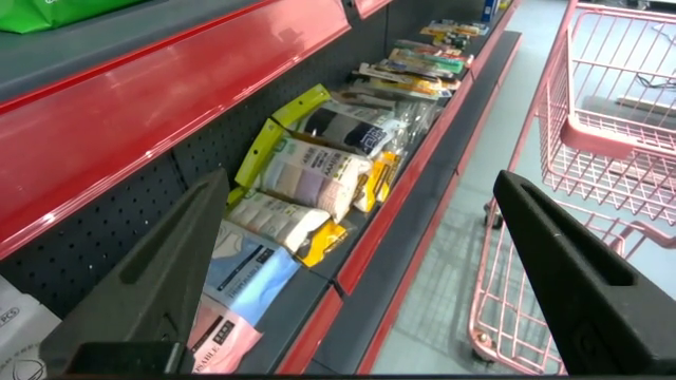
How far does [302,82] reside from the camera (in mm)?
835

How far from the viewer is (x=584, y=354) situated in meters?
0.08

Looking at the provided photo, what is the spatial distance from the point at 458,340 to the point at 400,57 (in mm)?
881

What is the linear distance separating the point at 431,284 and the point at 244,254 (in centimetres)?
75.7

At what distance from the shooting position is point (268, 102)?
756 mm

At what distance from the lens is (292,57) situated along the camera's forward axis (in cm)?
22.2

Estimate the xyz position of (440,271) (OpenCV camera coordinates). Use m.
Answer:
(0.337, 0.252, 1.152)

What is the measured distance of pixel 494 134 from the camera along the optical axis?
169.5 centimetres

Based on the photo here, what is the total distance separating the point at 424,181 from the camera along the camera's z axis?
1255mm

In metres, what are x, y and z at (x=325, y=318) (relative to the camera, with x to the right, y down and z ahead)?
(-0.020, 0.189, 0.537)

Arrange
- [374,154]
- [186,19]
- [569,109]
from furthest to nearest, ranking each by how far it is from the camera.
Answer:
[374,154] → [569,109] → [186,19]

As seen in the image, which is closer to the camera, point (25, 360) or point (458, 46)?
point (25, 360)

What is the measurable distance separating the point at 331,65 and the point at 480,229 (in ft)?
2.62

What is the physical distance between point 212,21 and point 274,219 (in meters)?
0.43

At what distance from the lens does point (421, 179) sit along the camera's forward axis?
4.122 ft

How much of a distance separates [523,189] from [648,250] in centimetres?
151.6

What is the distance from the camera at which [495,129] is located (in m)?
1.73

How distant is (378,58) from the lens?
1149 millimetres

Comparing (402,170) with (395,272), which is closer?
(402,170)

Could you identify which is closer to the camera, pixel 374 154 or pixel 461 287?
pixel 374 154

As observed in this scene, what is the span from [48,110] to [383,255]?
3.164ft

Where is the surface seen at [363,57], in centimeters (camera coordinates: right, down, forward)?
(7.7, -41.9, 106.0)

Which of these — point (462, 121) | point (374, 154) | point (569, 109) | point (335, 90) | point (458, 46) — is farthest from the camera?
point (462, 121)
